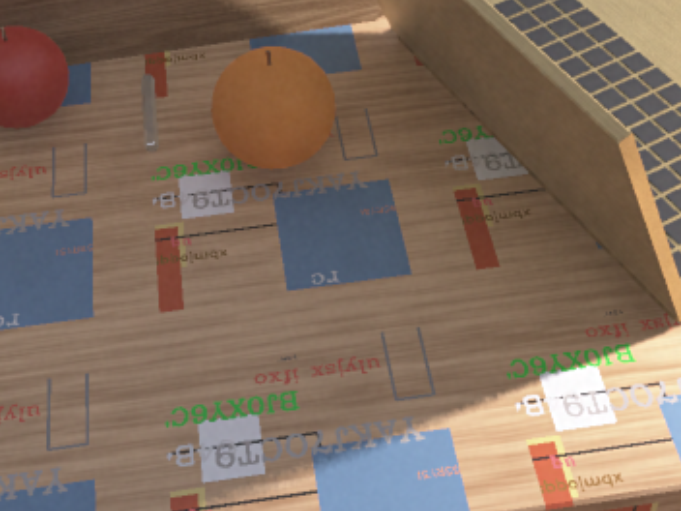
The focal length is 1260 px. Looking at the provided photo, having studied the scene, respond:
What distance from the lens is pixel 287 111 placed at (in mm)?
758

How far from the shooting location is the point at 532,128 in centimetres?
69.7

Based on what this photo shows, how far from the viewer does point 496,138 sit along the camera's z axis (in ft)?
2.681

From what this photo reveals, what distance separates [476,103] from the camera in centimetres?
79.6

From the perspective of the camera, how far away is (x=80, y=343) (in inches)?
28.48

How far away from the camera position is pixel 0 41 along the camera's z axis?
0.805m

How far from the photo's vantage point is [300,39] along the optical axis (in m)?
0.895

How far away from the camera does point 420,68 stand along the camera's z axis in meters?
0.870
